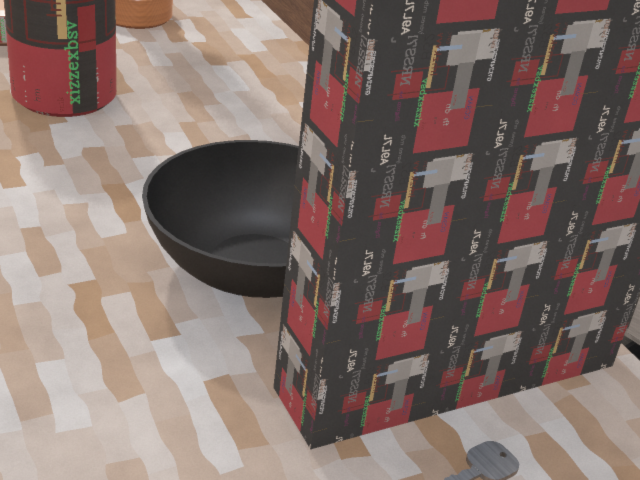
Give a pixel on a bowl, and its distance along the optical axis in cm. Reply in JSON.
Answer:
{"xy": [226, 213], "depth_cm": 69.1}

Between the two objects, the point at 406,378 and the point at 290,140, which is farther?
the point at 290,140

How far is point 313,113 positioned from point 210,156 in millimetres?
245

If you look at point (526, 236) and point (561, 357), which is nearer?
point (526, 236)

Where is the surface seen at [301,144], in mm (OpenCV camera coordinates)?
(-9, -46, 470)

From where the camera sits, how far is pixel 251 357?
583mm

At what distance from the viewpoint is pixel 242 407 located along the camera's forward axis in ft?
1.80

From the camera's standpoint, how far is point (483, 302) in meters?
0.52

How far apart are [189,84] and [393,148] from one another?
489mm

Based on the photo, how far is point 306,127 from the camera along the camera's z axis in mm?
462

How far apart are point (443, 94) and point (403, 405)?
0.19 metres

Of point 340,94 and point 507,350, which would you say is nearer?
point 340,94

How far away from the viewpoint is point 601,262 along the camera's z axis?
1.790 ft

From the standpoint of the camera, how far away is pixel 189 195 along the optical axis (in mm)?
676

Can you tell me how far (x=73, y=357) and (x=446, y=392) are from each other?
0.22m

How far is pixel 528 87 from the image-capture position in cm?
44.7

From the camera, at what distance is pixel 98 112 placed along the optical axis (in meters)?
0.82

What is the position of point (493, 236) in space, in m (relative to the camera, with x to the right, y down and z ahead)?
(0.089, -0.002, 0.494)
